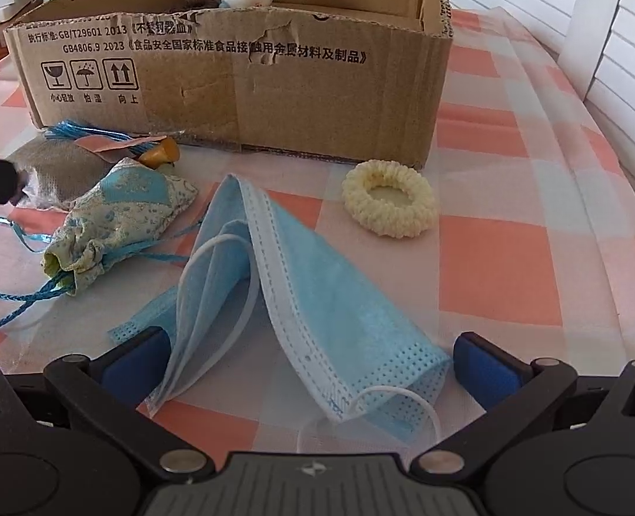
[INFO] depth of point [234, 245] (centimeters): 15
[INFO] point [460, 26] depth (from camera) (centimeters): 38
[INFO] depth order point [350, 432] vs point [12, 289] - farther: point [12, 289]
